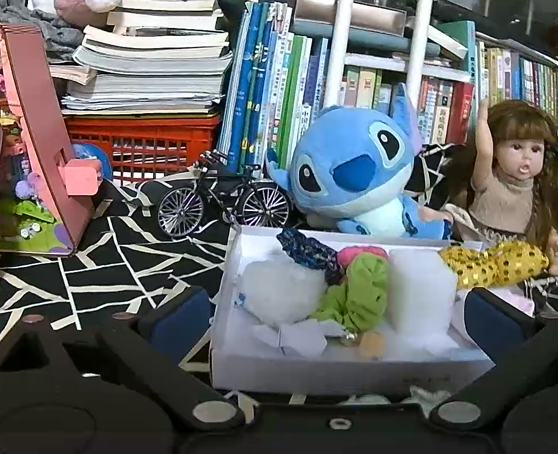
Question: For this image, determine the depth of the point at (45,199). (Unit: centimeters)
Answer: 39.7

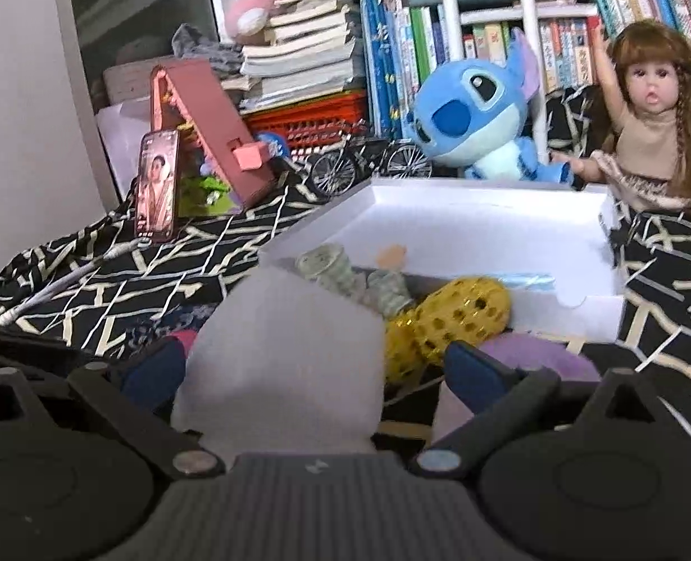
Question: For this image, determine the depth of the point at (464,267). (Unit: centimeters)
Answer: 35.1

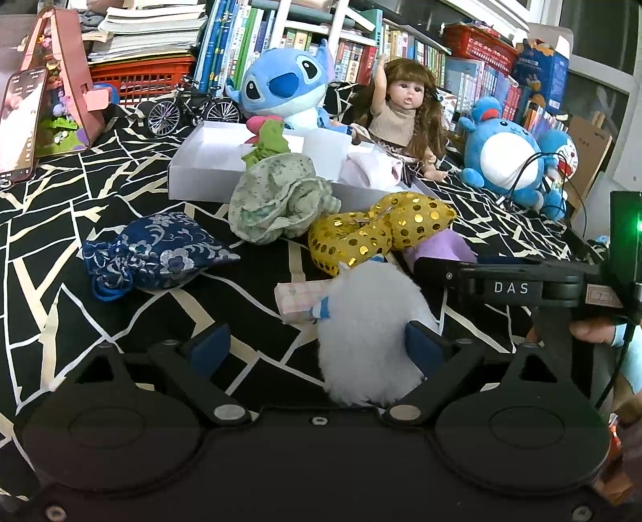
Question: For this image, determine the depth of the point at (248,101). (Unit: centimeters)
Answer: 44.3

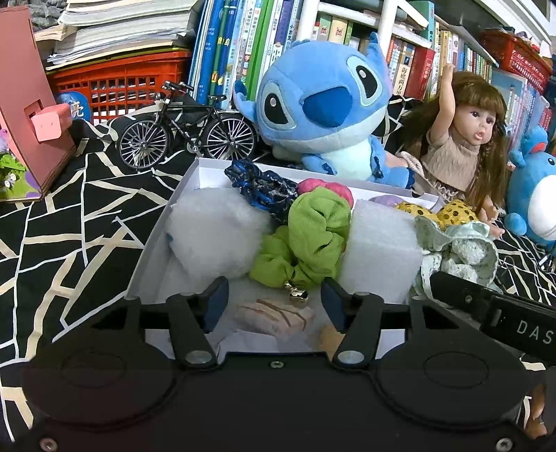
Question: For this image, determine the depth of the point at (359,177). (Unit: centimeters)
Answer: 28.4

